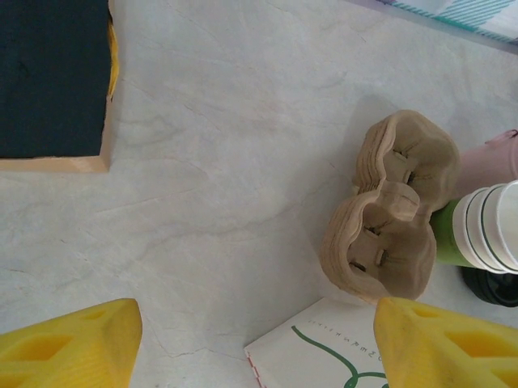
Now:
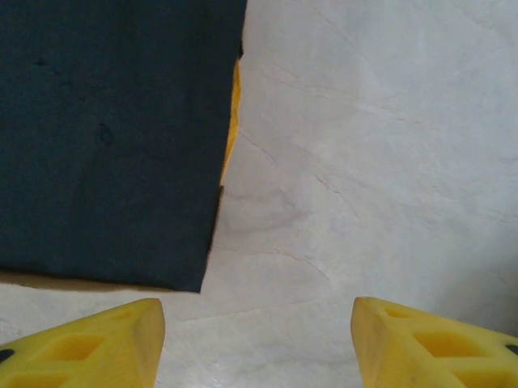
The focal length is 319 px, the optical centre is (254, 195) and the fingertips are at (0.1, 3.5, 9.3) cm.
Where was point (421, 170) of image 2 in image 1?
[259, 98]
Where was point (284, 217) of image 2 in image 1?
[165, 133]
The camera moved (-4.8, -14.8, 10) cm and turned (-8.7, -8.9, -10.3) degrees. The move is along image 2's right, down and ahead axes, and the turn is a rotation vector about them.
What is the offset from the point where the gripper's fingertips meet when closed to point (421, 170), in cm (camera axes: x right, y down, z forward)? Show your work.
Same point in image 1: (259, 98)
Lens distortion: small
With the camera's turn undone = (259, 98) rotated by (8.7, 8.9, 10.3) degrees = (334, 47)
Shift in y = 47 - 170 = -123 px
Pixels from centre = 47 - 195 = -148 px
Depth = (focal length × move down - pixels from centre × move ahead) / shift = (319 × (-14.8) - (-148) × 10) / (-123) = (-4721.2 - (-1480)) / (-123) = -3241.2 / (-123) = 26.4 cm
Right of the camera = (x - centre x) × depth / focal length = (421 - 254) × 26.4 / 319 = 13.8 cm
Down from the camera = (y - centre y) × depth / focal length = (170 - 195) × 26.4 / 319 = -2.1 cm
Offset = (right, down, depth) - fingertips = (13.8, -2.1, 26.4) - (0.1, 3.5, 9.3) = (13.7, -5.6, 17.1) cm
Between the fingers? no
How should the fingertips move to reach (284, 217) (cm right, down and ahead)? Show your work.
Same point in image 1: (165, 133)
Lens distortion: small
With the camera's turn undone = (165, 133) rotated by (8.7, 8.9, 10.3) degrees = (231, 73)
Shift in y = 73 - 217 = -144 px
Pixels from centre = 73 - 195 = -122 px
Depth = (focal length × move down - pixels from centre × move ahead) / shift = (319 × (-14.8) - (-122) × 10) / (-144) = (-4721.2 - (-1220)) / (-144) = -3501.2 / (-144) = 24.3 cm
Right of the camera = (x - centre x) × depth / focal length = (284 - 254) × 24.3 / 319 = 2.3 cm
Down from the camera = (y - centre y) × depth / focal length = (217 - 195) × 24.3 / 319 = 1.7 cm
Offset = (right, down, depth) - fingertips = (2.3, 1.7, 24.3) - (0.1, 3.5, 9.3) = (2.2, -1.8, 15.0) cm
Between the fingers? no
